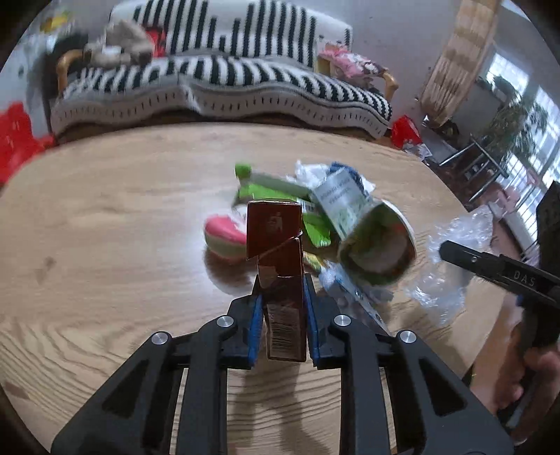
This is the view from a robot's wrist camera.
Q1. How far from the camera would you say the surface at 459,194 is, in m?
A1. 1.001 m

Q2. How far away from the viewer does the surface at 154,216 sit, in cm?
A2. 21.4 cm

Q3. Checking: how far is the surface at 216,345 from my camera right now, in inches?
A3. 2.5 in

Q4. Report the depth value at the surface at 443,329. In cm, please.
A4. 20.4 cm

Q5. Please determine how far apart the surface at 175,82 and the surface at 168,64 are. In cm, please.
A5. 14.7 cm

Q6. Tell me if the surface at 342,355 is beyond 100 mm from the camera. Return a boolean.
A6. False

